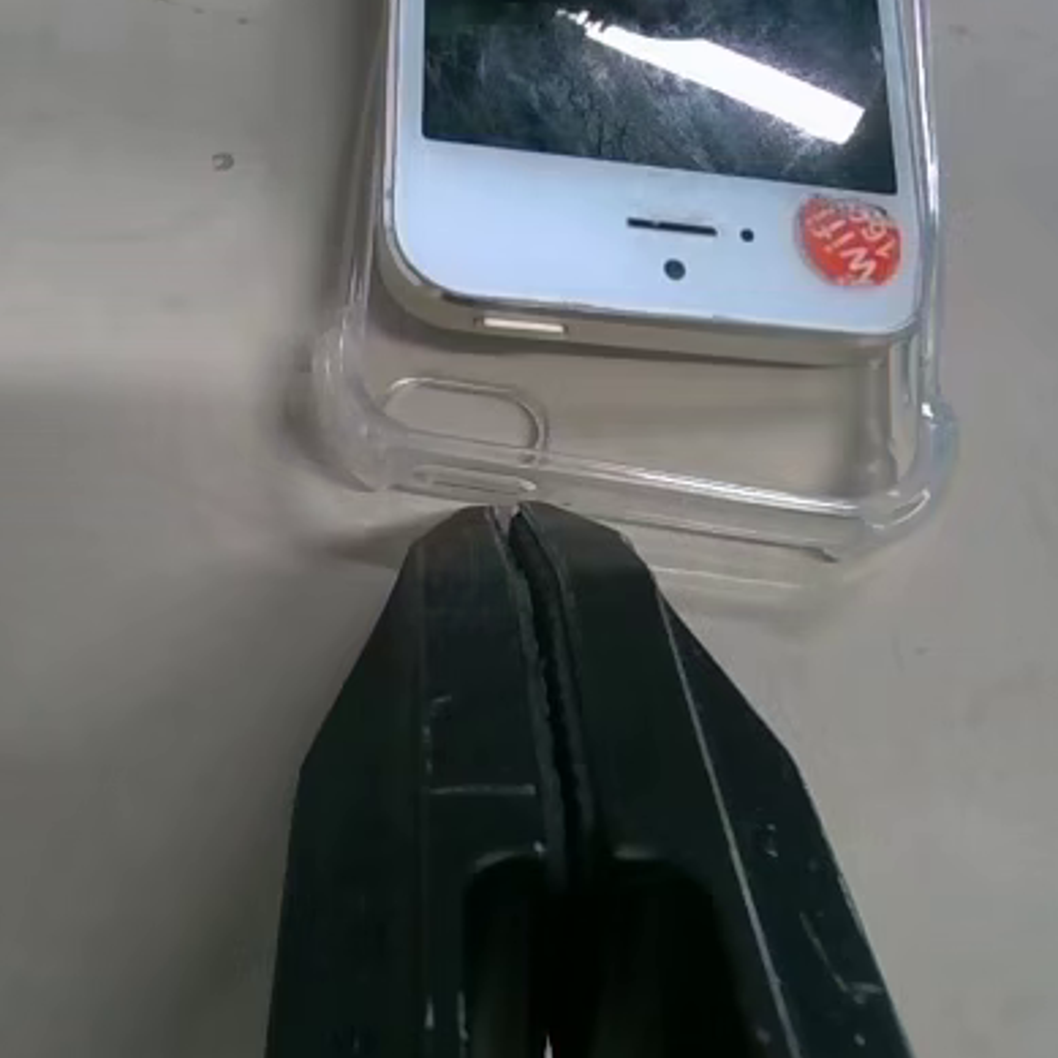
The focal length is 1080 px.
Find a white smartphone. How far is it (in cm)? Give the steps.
Position in the image: (654, 121)
Edges: (387, 106), (909, 106)
Apparent size = 909 - 387 = 522 px
Physical size ≈ 5.3 cm
Distance from the camera = focal length * physical size / apparent size = 1080 * 5.3 / 522 = 11.0 cm
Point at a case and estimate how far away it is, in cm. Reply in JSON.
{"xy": [754, 474], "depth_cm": 10.6}
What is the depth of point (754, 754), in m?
0.066
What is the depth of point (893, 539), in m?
0.104
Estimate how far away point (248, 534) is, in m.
0.100
